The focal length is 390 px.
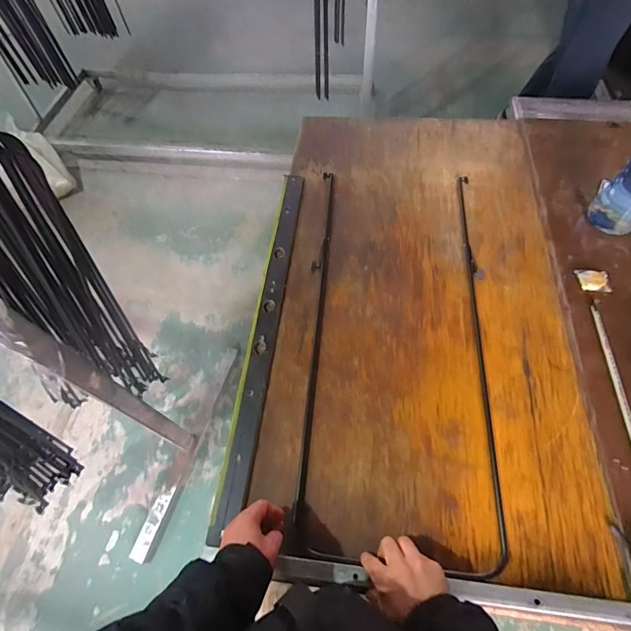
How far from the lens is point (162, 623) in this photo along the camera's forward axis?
39.7 cm

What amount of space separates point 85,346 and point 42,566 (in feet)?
2.579

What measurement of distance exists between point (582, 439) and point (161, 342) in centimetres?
152.1

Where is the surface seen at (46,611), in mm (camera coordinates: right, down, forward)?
(-842, 927, 1215)

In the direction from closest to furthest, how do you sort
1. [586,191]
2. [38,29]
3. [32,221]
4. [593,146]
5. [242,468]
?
[242,468]
[32,221]
[586,191]
[593,146]
[38,29]

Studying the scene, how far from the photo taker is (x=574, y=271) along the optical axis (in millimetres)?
867

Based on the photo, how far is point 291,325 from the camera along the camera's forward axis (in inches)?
32.78

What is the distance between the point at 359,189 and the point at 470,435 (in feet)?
2.186

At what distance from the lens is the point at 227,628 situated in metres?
0.414

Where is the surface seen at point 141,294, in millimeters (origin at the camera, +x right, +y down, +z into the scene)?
(-818, -101, 1826)

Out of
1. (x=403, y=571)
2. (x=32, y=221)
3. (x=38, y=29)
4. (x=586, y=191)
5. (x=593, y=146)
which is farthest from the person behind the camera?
(x=38, y=29)

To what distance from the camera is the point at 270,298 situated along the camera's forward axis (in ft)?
2.830

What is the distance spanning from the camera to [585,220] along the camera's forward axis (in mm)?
951

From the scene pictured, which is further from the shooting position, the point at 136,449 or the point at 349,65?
the point at 349,65

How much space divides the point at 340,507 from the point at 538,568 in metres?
0.314

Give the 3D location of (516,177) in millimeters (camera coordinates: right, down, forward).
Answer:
(537, -368, 1035)

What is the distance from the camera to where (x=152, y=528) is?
1.294 metres

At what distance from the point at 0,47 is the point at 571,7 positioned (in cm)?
260.0

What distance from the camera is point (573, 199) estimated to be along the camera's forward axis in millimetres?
981

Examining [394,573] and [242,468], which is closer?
[394,573]

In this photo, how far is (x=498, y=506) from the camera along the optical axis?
640 mm

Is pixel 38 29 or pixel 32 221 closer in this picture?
pixel 32 221

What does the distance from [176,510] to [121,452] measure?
0.323 m
